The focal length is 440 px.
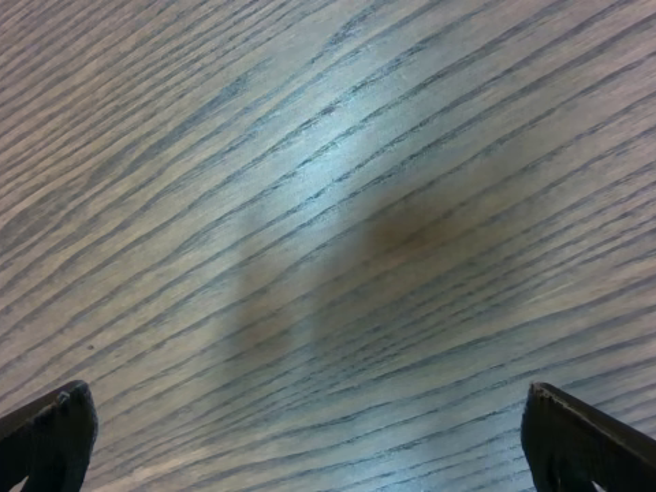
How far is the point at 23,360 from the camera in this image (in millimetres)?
187

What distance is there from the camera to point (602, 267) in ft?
0.503

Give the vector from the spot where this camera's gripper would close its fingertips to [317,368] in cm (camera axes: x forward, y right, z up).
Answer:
(7.6, 0.1, -1.3)

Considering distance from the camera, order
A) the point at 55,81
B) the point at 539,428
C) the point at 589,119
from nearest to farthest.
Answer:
the point at 539,428 → the point at 589,119 → the point at 55,81

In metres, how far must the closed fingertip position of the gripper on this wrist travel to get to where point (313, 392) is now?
0.081

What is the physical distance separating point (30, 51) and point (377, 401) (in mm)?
192

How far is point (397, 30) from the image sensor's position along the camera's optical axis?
0.151 metres

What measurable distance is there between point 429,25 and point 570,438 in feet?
0.422

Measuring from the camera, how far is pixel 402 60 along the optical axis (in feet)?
0.499

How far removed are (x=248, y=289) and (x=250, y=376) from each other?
1.40 inches

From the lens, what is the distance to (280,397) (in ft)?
0.572

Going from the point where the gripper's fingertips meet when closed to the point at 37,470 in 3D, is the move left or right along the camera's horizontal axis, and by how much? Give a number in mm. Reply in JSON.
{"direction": "left", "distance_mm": 46}

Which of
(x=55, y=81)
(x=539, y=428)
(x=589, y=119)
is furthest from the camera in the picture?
(x=55, y=81)

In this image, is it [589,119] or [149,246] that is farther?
[149,246]

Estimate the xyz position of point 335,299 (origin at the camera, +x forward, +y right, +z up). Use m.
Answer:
(0.166, 0.003, -0.020)

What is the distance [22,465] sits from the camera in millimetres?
70

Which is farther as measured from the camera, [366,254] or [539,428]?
[366,254]

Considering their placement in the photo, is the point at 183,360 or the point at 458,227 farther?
the point at 183,360

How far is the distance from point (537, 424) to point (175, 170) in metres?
0.142

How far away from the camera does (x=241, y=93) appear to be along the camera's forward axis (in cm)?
16.0

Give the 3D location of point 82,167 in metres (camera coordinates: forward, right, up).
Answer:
(0.171, -0.098, 0.031)

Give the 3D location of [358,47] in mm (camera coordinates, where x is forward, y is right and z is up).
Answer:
(153, 10, 69)

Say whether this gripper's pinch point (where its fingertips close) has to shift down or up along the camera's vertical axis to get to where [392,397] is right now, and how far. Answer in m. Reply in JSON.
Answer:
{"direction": "down", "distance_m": 0.023}

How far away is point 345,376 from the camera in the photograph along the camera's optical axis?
17.0 cm

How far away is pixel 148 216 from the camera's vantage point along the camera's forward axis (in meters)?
0.171

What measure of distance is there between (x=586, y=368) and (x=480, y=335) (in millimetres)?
38

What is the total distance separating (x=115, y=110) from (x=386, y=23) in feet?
0.346
